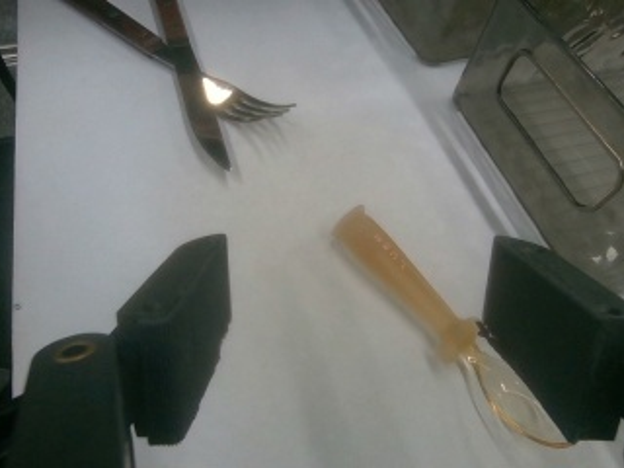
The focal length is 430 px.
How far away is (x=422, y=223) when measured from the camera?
0.220 meters

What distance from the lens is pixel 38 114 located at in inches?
9.12

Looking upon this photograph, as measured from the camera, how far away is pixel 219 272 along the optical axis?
3.64 inches

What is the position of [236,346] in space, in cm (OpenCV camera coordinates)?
(-3.1, 4.7, 17.9)

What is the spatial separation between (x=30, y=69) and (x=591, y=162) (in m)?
0.301

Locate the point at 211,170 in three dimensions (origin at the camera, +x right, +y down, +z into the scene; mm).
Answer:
(-53, -33, 224)

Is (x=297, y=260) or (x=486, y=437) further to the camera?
(x=297, y=260)

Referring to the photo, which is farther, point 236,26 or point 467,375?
point 236,26

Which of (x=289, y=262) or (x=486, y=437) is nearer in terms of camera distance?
(x=486, y=437)

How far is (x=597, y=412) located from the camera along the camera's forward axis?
6.9 centimetres

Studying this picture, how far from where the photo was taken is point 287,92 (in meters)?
0.259

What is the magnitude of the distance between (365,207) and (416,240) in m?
0.031

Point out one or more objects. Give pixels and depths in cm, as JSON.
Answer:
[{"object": "spoon", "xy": [412, 283], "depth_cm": 19.2}]

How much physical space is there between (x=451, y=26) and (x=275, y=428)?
0.819 ft

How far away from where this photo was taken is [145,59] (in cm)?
26.1

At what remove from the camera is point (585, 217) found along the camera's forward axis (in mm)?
191

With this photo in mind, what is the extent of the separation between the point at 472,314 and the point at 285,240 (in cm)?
9.5

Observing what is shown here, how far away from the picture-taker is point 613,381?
67 millimetres
